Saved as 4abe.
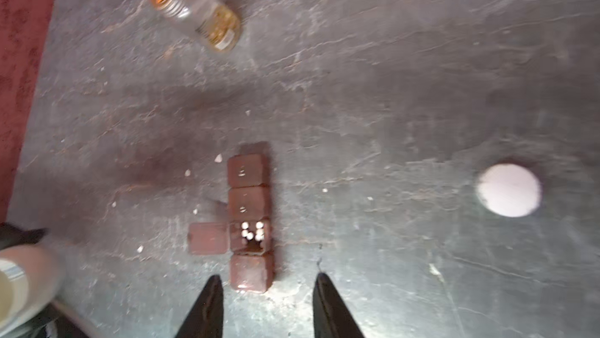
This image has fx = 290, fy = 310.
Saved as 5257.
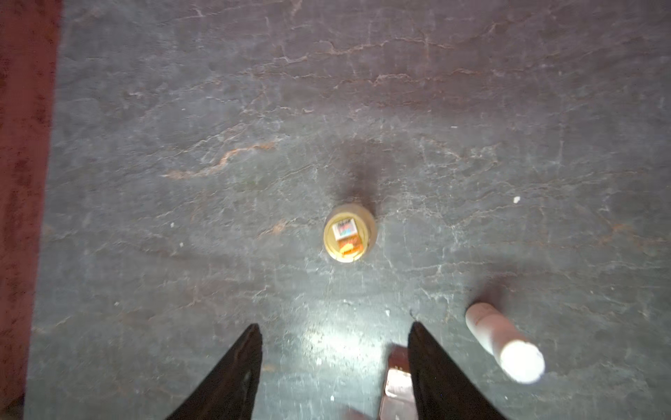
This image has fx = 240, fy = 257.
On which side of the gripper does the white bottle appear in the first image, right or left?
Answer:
left
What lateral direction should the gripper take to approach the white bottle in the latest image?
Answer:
right
